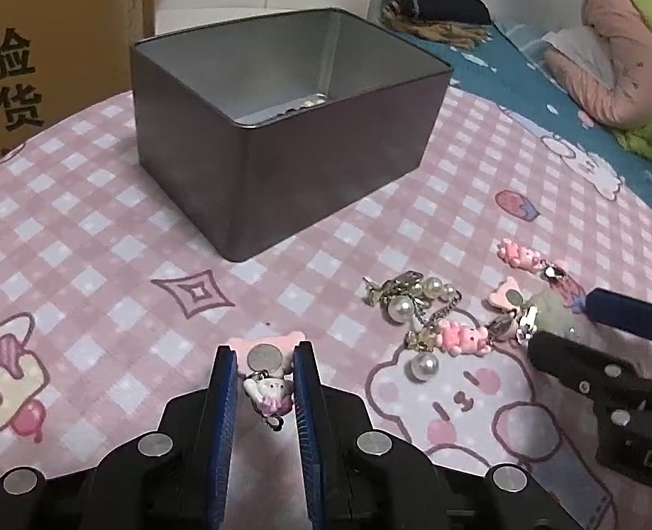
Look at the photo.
please estimate depth for the surface at [463, 69]
=> 45.4 inches.
Depth-wise, which is further back, the surface at [218, 76] or the surface at [213, 237]?
=> The surface at [218, 76].
For the log: distance between the surface at [218, 76] and the surface at [399, 57]?
=> 4.1 inches.
Which lies at the greater depth: the surface at [343, 110] or the surface at [238, 44]?
=> The surface at [238, 44].
Distance of the surface at [86, 439] from the lens?
=> 4.9 inches.
From where this photo was taken, how far away is the surface at [399, 57]?
=> 9.2 inches.
distance from the surface at [213, 237] to the surface at [463, 69]?
=> 47.5 inches.
